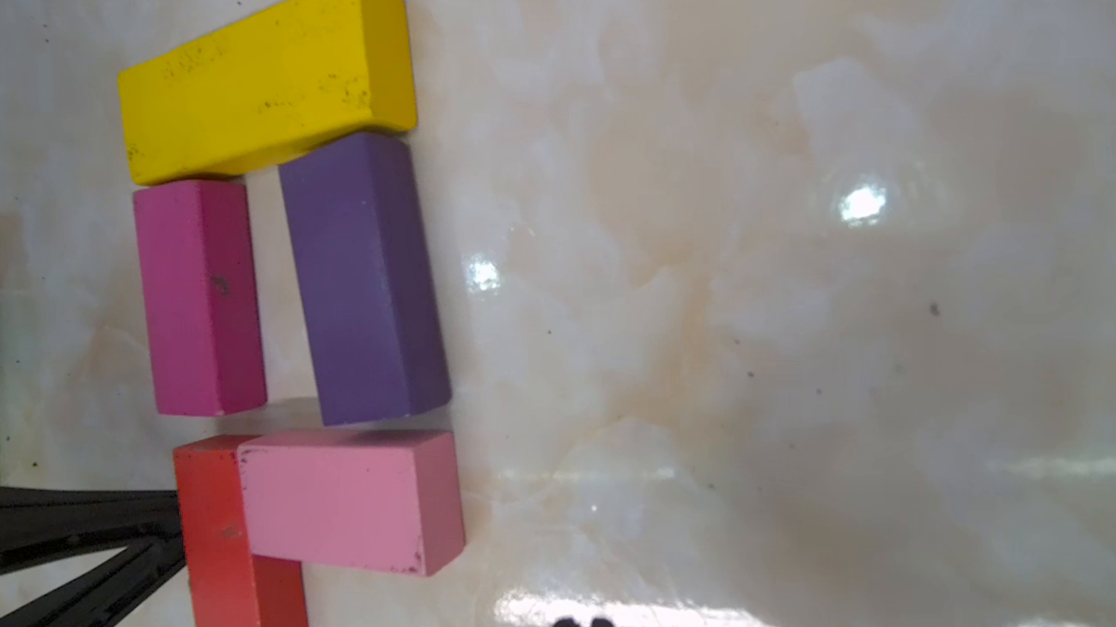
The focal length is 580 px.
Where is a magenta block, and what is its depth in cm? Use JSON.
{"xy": [197, 298], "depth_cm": 15.7}
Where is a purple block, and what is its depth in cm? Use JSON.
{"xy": [362, 278], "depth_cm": 13.3}
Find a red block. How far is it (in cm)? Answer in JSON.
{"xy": [242, 587], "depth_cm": 16.0}
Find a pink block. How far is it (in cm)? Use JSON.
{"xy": [350, 497], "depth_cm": 14.2}
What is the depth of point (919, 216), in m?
0.103
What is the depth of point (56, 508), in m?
0.151
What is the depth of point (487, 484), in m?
0.143
